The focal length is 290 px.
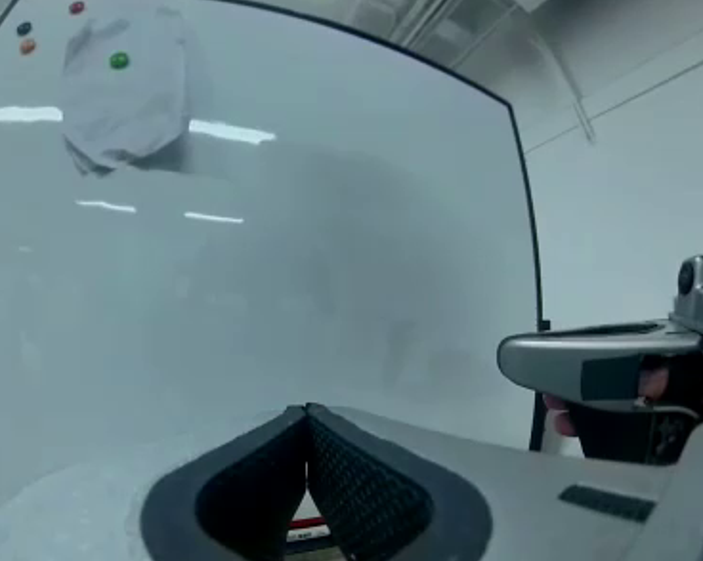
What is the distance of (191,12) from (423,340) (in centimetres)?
71.1

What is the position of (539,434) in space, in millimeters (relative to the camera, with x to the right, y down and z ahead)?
(461, 366, 618)

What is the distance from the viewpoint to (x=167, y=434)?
29.6cm

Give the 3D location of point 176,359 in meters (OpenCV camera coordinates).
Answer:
(-0.213, 0.103, 0.312)

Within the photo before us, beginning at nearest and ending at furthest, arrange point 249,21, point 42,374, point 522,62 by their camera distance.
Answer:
point 42,374 < point 249,21 < point 522,62

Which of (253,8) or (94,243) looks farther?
(253,8)

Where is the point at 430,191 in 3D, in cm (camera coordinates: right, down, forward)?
(14.8, -16.0, 51.9)

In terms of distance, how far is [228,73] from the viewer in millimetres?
367

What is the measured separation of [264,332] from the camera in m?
0.365

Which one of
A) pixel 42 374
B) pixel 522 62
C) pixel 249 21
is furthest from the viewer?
pixel 522 62

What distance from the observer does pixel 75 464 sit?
23.3 centimetres

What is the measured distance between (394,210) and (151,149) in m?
0.378

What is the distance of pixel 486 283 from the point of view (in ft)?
1.838

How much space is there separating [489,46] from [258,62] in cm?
221.2

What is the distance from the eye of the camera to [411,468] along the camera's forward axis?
0.068 m

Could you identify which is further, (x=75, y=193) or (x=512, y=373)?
(x=75, y=193)

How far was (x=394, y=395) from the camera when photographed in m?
0.446

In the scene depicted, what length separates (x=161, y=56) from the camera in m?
0.300

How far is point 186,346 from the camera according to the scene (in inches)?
12.55

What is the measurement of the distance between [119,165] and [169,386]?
30.5cm

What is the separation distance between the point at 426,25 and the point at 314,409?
8.143 feet

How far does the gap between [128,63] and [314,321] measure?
496 mm

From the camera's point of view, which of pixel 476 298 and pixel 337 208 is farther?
pixel 476 298
